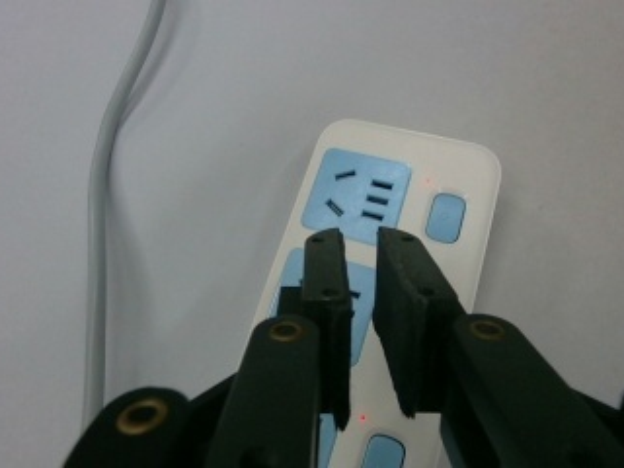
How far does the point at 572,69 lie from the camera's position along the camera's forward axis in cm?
19.5

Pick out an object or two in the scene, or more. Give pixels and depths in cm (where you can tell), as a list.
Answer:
- grey cable (102,195)
- strip (459,184): 15.5 cm

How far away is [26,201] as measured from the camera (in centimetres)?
22.1

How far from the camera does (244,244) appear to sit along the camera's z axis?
0.634 feet

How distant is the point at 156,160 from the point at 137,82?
0.053m

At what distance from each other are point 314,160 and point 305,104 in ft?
0.189

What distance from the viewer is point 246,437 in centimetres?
5.1

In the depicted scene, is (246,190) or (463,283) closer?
(463,283)

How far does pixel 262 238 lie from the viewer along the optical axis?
0.192 m

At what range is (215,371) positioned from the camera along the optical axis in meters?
0.176

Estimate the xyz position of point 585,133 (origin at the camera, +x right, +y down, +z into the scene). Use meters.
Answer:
(0.122, -0.045, 0.184)

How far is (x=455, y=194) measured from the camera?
154 mm

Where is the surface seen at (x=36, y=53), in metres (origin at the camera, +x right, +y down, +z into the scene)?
(-0.165, -0.108, 0.257)

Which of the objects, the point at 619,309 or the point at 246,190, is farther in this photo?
the point at 246,190

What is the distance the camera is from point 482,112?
0.195 m

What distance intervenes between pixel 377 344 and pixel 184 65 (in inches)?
7.25

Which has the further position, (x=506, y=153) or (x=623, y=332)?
(x=506, y=153)

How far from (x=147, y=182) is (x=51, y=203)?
0.052 m
